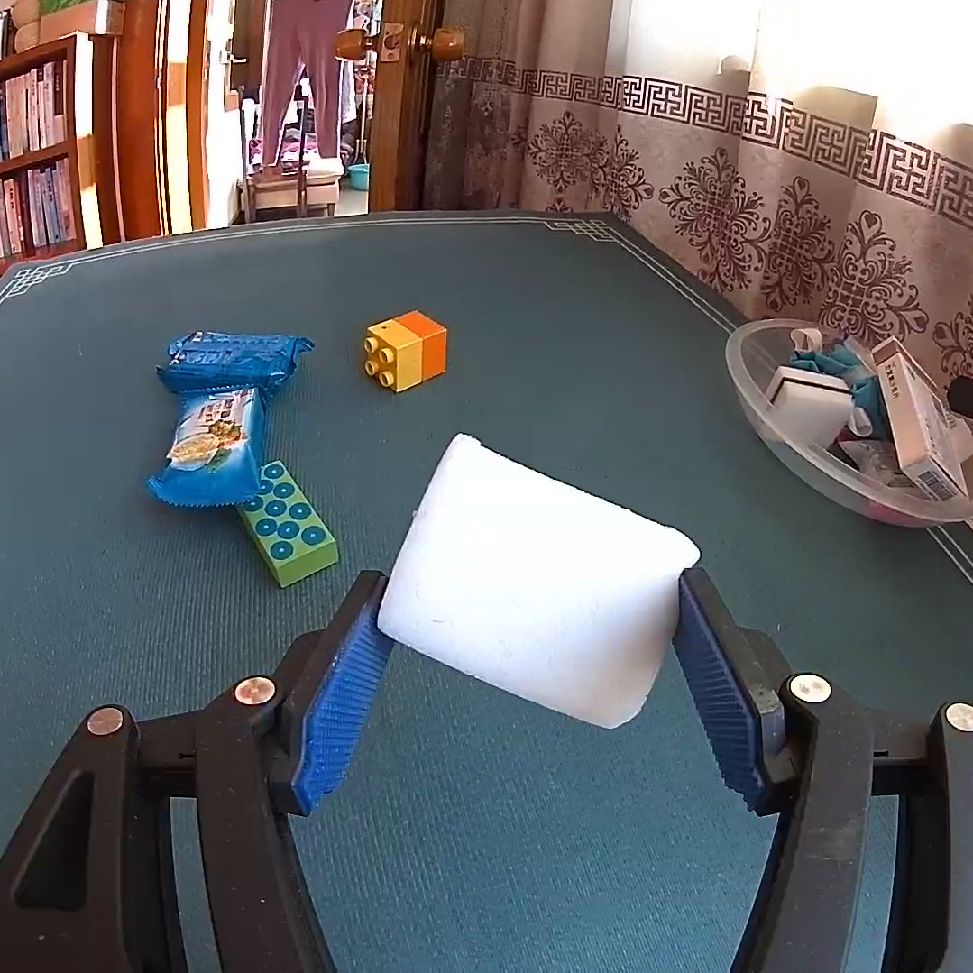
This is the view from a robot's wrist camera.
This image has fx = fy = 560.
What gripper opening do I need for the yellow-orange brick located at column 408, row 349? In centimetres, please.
Approx. 5.4 cm
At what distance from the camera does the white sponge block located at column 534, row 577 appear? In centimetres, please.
Approx. 10.4 cm
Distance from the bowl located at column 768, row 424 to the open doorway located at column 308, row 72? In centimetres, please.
Approx. 271.7 cm
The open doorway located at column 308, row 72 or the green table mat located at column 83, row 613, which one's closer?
The green table mat
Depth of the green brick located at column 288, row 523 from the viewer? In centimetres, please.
Approx. 21.5 cm
